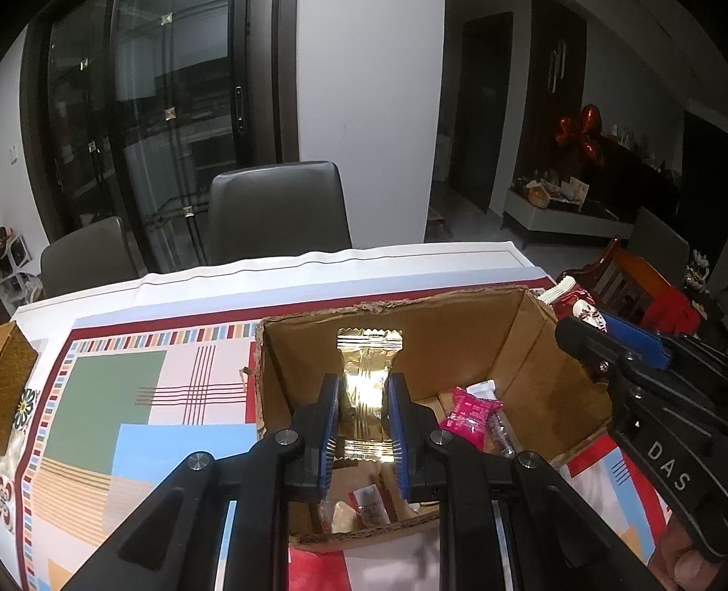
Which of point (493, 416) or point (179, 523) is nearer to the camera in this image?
point (179, 523)

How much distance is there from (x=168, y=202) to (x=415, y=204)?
1237 mm

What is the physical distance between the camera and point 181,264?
1.422 meters

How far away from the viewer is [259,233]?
2.455 ft

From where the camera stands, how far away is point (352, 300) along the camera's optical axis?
44.9 cm

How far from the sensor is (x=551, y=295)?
13.3 centimetres

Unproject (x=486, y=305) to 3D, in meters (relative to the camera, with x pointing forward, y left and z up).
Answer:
(0.237, -0.105, -0.008)

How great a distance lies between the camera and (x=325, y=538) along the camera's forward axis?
90 mm

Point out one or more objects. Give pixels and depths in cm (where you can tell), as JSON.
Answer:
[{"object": "pink packet", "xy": [472, 413], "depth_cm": 25.6}, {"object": "gold-wrapped snack", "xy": [368, 370], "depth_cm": 12.0}, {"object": "patterned tablecloth", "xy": [129, 413], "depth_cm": 26.4}, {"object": "open cardboard box", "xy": [524, 360], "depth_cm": 25.2}, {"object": "clear-wrapped biscuit", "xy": [345, 515]}]

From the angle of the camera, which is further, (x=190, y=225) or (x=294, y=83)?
(x=190, y=225)

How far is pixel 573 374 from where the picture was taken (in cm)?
18.6

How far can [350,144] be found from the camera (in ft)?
3.621

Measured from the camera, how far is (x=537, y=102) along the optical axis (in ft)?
5.425

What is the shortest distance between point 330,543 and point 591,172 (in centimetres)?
306.6

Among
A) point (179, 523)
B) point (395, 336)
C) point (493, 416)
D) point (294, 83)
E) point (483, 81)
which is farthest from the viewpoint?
point (483, 81)

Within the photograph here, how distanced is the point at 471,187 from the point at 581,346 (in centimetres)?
319.6

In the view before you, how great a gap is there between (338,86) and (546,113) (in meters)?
1.882

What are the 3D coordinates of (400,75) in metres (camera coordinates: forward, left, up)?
(0.937, -0.148, 0.896)
